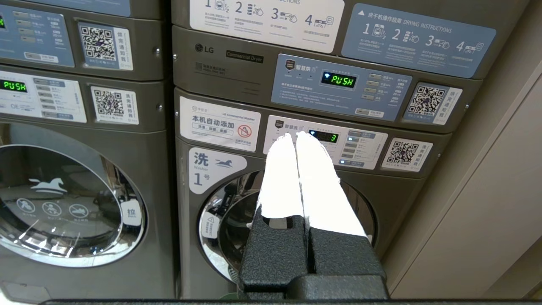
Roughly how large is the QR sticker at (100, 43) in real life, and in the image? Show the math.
Real span ≈ 6.4 cm
Edge pixels: (83, 43), (114, 43)
Apparent span = 114 - 83 = 31 px
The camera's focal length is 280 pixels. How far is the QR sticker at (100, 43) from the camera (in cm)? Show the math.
Distance = focal length × real span / apparent span = 280 × 6.4 / 31 = 57.8 cm
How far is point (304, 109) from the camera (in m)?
0.611
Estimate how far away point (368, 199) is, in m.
0.762
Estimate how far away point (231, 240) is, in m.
0.865
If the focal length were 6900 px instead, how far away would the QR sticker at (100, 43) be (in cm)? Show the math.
Distance = focal length × real span / apparent span = 6900 × 6.4 / 31 = 1424.5 cm
